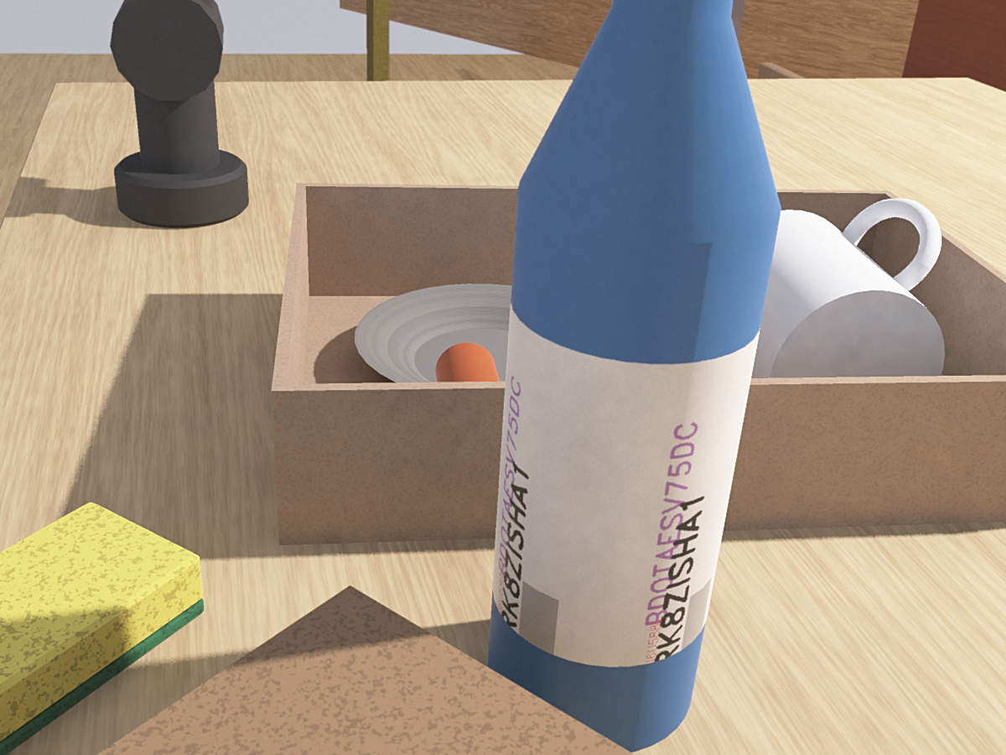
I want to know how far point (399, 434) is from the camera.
44.3cm.

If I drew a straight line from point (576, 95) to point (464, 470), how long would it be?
20.2cm.

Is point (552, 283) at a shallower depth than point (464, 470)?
Yes.

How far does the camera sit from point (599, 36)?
29.2cm.

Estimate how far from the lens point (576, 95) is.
29.4cm.

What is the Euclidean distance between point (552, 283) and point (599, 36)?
6.7cm.

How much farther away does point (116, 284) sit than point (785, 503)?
20.3cm.

